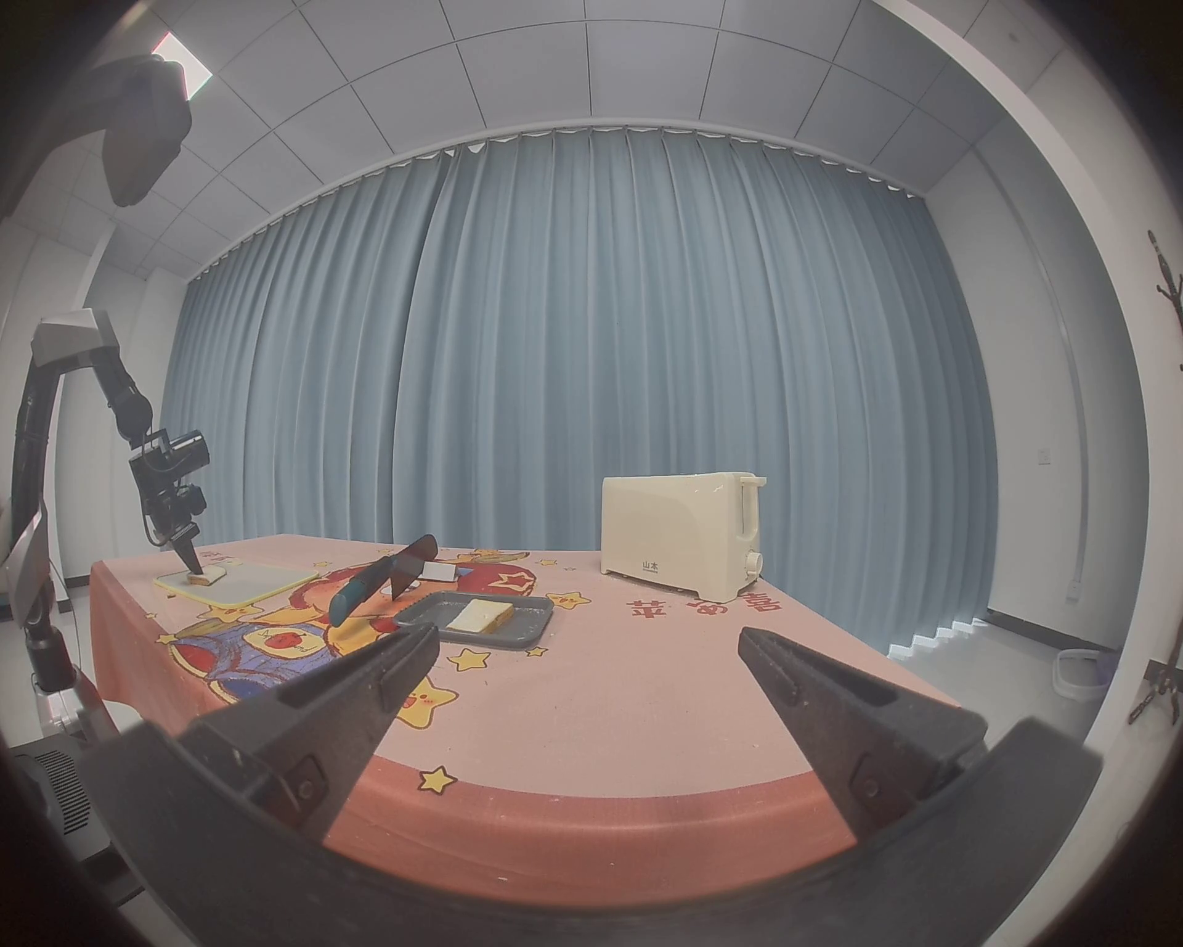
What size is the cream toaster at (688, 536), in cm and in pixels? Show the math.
Actual span ~ 23.4 cm
Edge pixels: (601, 534), (759, 538)
Span in the image = sqrt((759 - 601)**2 + (538 - 534)**2) = 158 px
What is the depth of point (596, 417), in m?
1.19
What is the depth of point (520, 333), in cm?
122.8
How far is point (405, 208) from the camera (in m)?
1.28
